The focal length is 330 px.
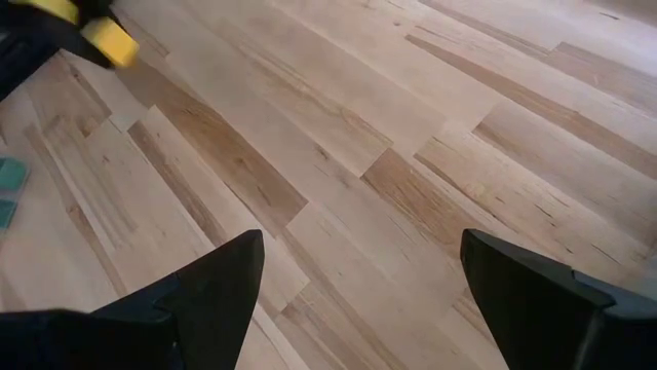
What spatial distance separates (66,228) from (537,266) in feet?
1.424

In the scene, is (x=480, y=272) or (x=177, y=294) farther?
(x=480, y=272)

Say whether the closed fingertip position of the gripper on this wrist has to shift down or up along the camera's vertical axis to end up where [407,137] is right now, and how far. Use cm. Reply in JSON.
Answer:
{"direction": "up", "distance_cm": 6.0}

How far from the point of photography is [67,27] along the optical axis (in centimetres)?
29.2

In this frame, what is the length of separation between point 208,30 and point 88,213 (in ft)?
0.821

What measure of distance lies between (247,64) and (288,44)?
0.165ft

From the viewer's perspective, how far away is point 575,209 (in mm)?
237

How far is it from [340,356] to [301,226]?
10.4 cm

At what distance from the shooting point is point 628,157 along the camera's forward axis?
23.9 cm

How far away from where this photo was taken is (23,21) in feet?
0.866

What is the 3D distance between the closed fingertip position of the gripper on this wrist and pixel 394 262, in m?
0.157

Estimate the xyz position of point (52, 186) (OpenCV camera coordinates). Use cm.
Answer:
(-32.5, 0.1, 38.0)

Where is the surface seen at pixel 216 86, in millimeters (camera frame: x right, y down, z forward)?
(-132, -109, 369)

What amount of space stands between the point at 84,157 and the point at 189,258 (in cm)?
20.3

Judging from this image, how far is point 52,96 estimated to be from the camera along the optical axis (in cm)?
43.9

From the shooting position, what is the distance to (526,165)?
0.256 meters

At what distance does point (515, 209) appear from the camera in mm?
247

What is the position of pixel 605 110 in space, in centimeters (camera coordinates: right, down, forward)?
(20.8, -5.8, 25.5)

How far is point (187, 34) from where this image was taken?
16.28 inches

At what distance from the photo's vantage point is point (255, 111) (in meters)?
0.342

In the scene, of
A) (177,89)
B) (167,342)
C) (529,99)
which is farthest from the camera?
(177,89)

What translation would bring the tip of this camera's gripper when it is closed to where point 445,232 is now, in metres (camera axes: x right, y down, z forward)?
(0.073, 0.018, 0.145)

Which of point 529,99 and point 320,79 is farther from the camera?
point 320,79

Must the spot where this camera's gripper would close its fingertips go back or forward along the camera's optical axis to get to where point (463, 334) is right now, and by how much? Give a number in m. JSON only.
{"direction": "forward", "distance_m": 0.119}

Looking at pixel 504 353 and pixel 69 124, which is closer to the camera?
pixel 504 353

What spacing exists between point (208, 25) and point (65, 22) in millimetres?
153

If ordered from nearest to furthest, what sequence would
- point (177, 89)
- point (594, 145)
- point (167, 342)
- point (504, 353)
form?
point (167, 342), point (504, 353), point (594, 145), point (177, 89)
